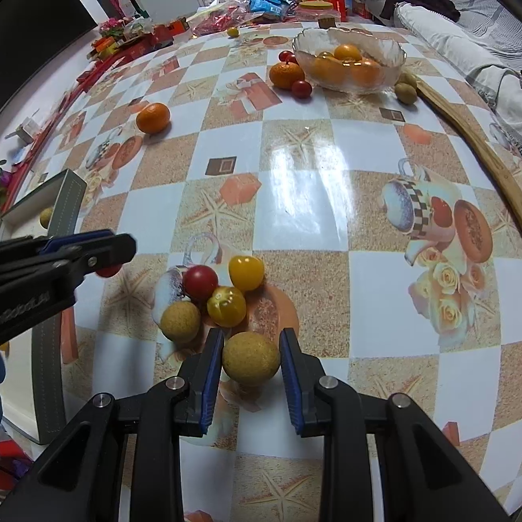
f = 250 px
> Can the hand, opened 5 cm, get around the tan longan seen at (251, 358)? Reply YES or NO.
YES
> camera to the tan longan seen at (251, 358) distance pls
roughly 11 cm
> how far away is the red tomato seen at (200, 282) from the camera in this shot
roughly 14 cm
